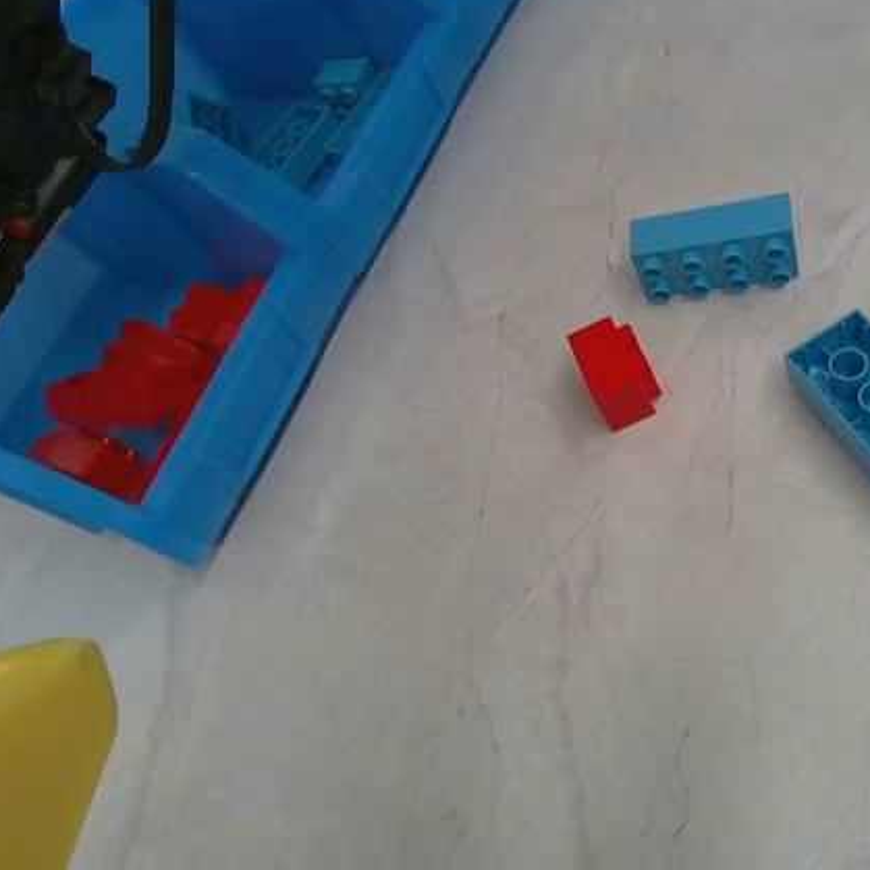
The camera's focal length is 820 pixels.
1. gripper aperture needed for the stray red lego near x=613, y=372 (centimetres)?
Maybe 2.5 centimetres.
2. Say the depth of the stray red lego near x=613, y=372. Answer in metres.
Its depth is about 0.307 metres.
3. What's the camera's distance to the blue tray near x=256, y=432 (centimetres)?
The blue tray near x=256, y=432 sits about 36.0 centimetres away.
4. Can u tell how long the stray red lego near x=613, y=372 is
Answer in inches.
That's around 1.7 inches.
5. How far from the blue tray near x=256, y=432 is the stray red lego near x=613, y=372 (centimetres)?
It's about 16.2 centimetres.
